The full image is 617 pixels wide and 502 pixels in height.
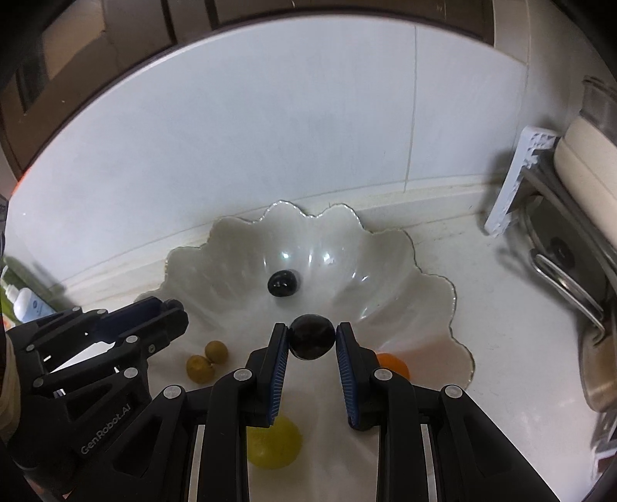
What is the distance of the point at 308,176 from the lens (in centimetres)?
23.3

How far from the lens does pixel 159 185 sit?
0.647 feet

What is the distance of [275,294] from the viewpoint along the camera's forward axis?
238mm

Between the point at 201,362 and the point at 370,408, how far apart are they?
0.583 ft

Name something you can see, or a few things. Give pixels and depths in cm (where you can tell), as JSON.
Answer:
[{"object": "dark round fruit", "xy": [311, 340], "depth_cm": 11.7}, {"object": "larger yellow fruit", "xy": [274, 444], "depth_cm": 12.8}, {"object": "white scalloped bowl", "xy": [385, 247], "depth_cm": 20.7}, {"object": "white board", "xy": [516, 182]}]

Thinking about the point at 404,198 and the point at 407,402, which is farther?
the point at 404,198

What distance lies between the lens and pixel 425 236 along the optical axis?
11.20 inches

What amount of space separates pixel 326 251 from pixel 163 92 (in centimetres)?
21.8

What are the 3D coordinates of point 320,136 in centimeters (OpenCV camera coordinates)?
(0.8, -12.0, 20.0)

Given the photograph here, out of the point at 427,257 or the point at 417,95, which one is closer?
the point at 417,95

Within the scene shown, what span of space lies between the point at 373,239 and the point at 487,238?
0.201 meters

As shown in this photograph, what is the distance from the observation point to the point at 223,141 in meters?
0.183

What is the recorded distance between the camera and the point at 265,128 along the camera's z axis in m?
0.184

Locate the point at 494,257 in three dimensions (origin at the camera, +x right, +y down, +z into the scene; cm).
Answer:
(24.5, -1.0, 25.1)

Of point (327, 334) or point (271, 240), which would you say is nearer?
point (327, 334)

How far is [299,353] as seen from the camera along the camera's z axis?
0.391ft

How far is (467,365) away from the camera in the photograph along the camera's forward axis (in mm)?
124

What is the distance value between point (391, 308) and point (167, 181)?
0.819ft
